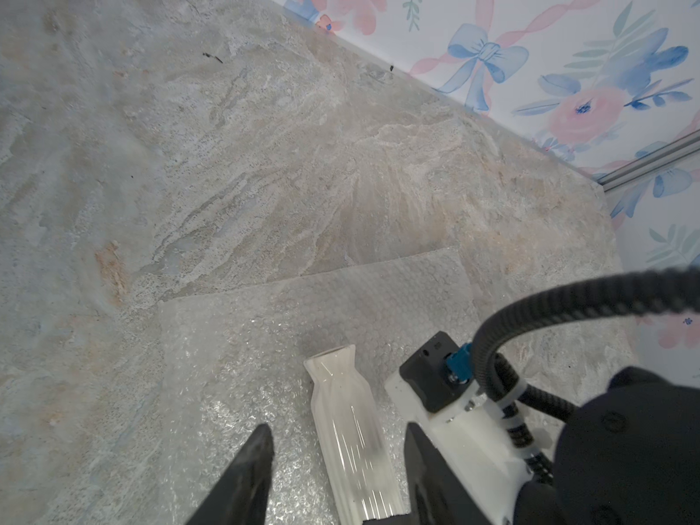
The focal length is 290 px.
Between the surface at (238, 175) and the surface at (615, 180), what's closest to the camera?
=> the surface at (238, 175)
Please report the distance between the lens and the surface at (25, 45). Report lengths in centimetres.
=> about 27.5 cm
I'd like to know how much farther the surface at (591, 390) is than the surface at (138, 213) from where the camera is. Report lengths in centimetres.
=> about 21.6 cm
How much further from the camera does the surface at (144, 90) appear to be than the surface at (88, 365) (centimetres)?
=> about 8.0 cm
Tell me the distance from the viewpoint to the spread-out bubble wrap at (243, 327). Report lengths in centimetres.
=> about 29.1 cm
